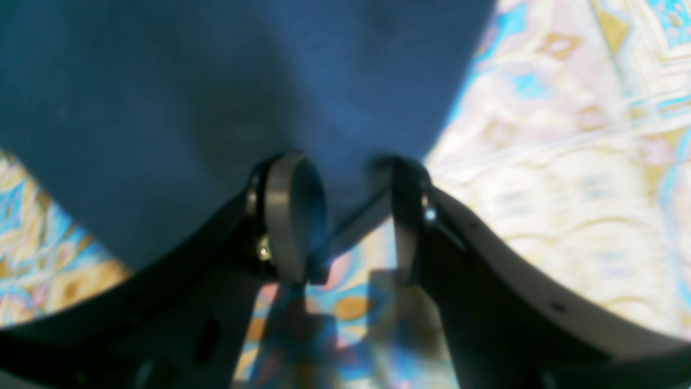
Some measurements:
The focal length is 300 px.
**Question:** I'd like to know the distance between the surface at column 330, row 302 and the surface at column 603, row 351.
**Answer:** About 96 millimetres.

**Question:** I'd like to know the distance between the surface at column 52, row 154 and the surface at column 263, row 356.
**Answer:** About 147 millimetres.

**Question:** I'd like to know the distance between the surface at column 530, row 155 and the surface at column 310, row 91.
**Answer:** About 95 millimetres.

